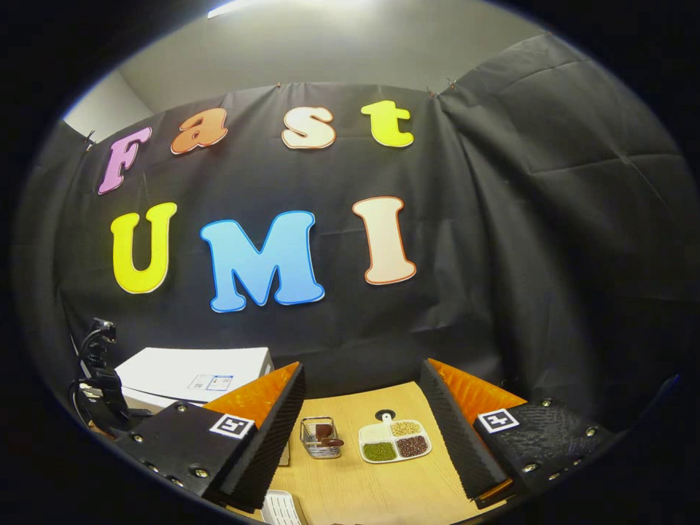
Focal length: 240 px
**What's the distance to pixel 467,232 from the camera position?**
The range from the camera to pixel 467,232 is 70.6 centimetres.

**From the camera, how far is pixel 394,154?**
By my estimate, pixel 394,154 is 73.9 centimetres from the camera.

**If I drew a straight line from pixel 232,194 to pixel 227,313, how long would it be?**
The real-world distance between pixel 232,194 and pixel 227,313 is approximately 40.2 centimetres.

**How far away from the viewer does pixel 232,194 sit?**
The camera sees pixel 232,194 at a depth of 61.3 centimetres.

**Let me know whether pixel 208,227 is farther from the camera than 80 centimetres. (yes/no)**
no

